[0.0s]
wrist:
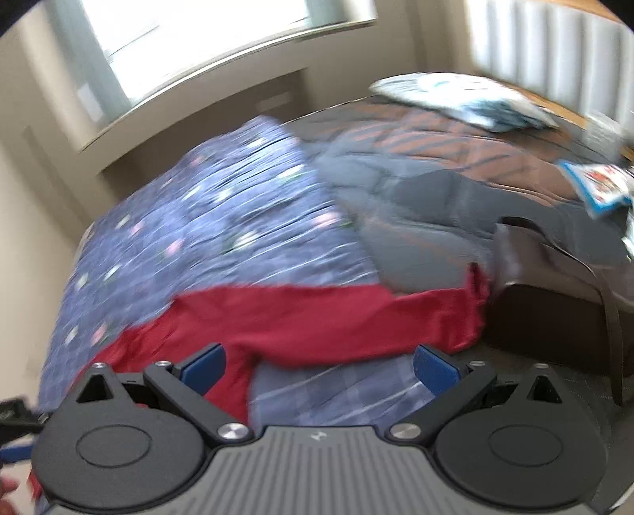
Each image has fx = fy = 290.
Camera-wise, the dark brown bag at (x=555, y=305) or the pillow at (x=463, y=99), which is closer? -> dark brown bag
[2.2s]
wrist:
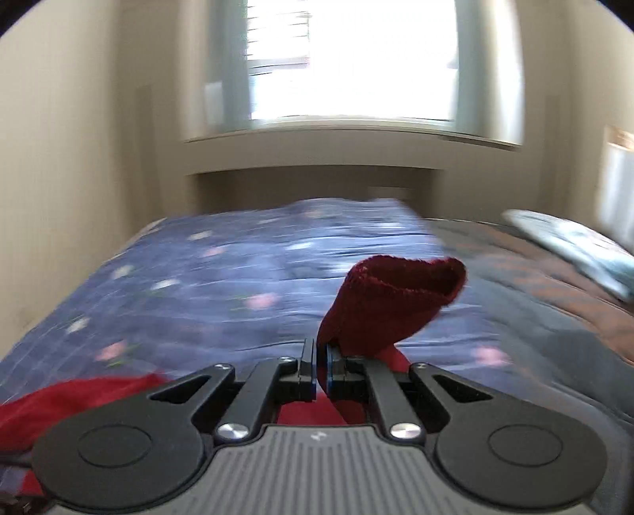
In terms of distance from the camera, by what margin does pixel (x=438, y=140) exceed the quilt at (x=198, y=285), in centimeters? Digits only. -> 71.0
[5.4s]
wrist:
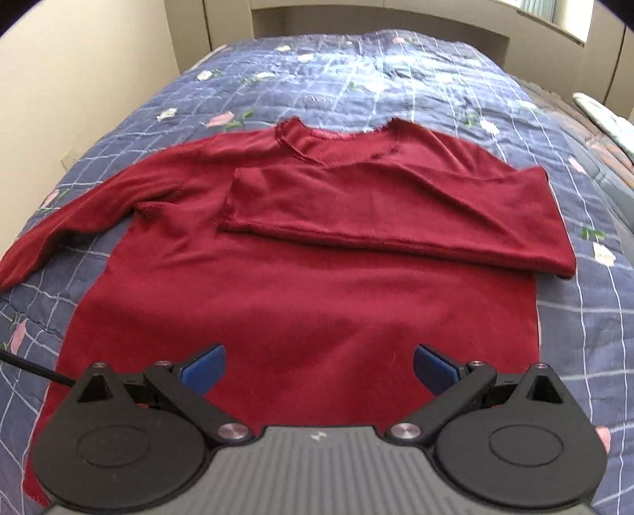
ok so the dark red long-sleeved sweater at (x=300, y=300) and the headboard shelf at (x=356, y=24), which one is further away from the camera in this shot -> headboard shelf
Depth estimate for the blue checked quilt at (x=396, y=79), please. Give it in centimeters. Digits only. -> 50.9
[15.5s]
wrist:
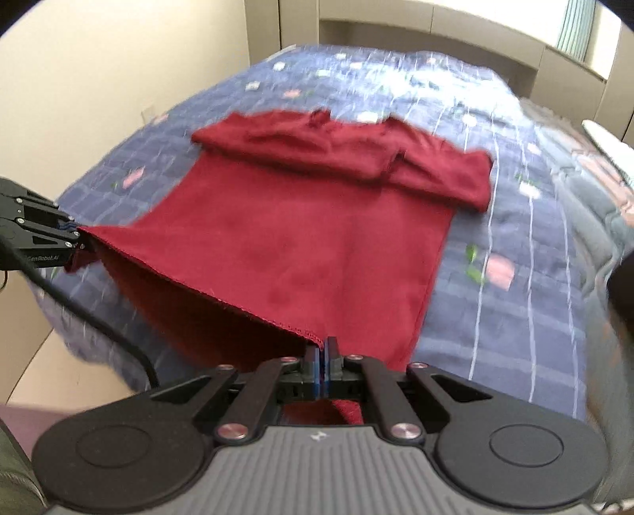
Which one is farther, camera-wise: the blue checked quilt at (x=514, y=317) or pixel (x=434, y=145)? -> pixel (x=434, y=145)
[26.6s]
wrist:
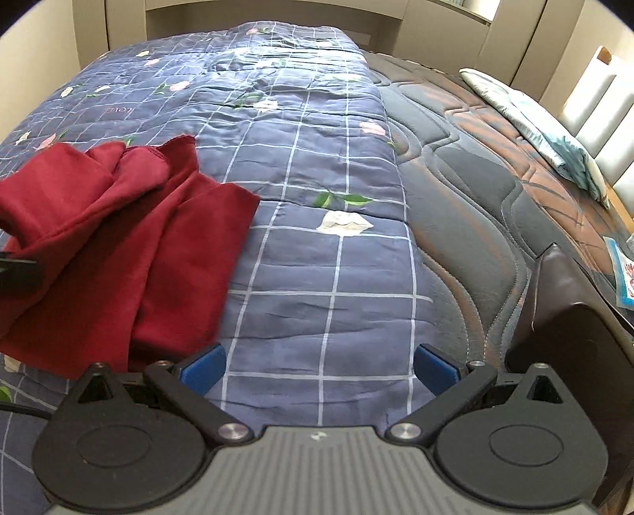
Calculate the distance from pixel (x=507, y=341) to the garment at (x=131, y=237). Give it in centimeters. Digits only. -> 38.2
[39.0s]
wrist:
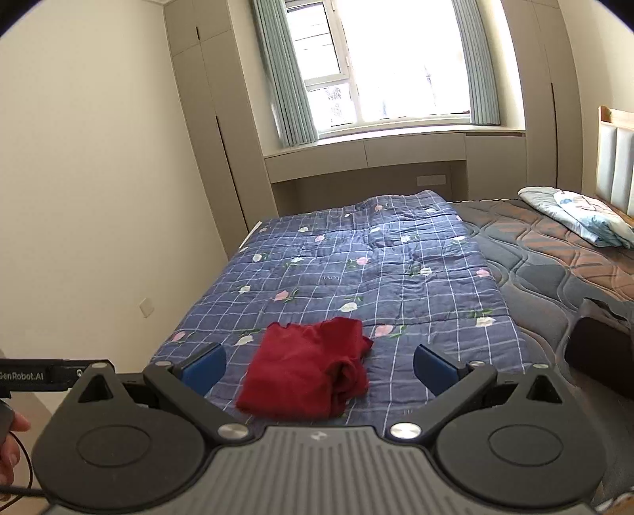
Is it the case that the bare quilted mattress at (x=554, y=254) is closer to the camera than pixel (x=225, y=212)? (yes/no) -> yes
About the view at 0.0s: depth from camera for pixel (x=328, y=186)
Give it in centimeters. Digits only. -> 69.3
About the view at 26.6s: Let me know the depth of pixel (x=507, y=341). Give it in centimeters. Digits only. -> 27.8
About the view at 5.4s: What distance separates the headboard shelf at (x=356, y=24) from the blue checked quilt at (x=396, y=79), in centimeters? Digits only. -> 135.7
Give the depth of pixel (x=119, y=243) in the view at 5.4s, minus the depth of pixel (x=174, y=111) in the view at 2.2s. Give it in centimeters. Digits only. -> -104.6
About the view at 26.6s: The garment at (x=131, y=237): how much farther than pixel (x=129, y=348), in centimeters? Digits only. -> 2.6
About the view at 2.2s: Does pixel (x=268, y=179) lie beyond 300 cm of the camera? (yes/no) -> no
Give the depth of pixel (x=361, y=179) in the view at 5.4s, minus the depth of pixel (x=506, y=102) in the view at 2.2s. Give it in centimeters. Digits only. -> -97.9
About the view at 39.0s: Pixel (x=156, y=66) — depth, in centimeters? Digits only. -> 142.3
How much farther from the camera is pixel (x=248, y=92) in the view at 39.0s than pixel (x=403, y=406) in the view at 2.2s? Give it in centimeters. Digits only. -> 160.9
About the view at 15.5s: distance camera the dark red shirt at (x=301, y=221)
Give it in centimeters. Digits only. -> 33.5
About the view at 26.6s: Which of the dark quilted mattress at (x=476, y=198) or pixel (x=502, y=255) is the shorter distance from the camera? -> pixel (x=502, y=255)
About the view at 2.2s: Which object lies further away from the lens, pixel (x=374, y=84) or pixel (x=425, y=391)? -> pixel (x=374, y=84)
